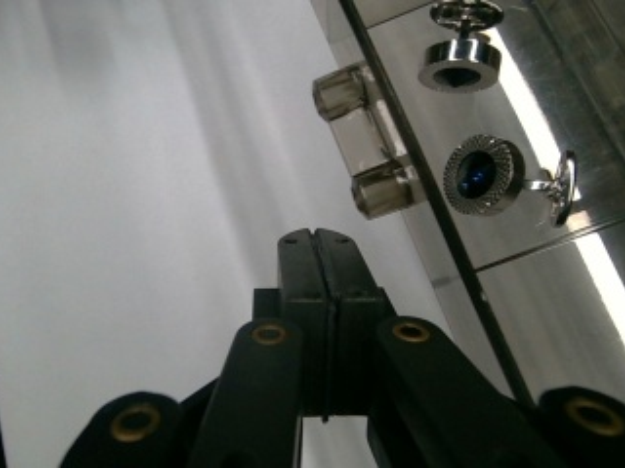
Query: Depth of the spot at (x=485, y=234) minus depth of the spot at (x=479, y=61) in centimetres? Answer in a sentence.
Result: The extra depth of the spot at (x=485, y=234) over the spot at (x=479, y=61) is 7.7 centimeters.
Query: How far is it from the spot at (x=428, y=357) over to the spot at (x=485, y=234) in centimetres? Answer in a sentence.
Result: The distance from the spot at (x=428, y=357) to the spot at (x=485, y=234) is 12.1 centimeters.
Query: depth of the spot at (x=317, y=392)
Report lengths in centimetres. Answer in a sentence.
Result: The spot at (x=317, y=392) is at a depth of 7.8 centimeters.
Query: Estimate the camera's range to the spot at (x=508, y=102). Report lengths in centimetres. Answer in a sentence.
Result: The distance between the lens and the spot at (x=508, y=102) is 18.5 centimeters.
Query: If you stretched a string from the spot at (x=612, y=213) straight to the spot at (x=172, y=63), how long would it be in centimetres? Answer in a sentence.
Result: Measured point to point, the spot at (x=612, y=213) and the spot at (x=172, y=63) are 18.6 centimeters apart.
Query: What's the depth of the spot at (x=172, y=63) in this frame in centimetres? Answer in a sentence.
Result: By my estimate, the spot at (x=172, y=63) is 19.2 centimeters from the camera.
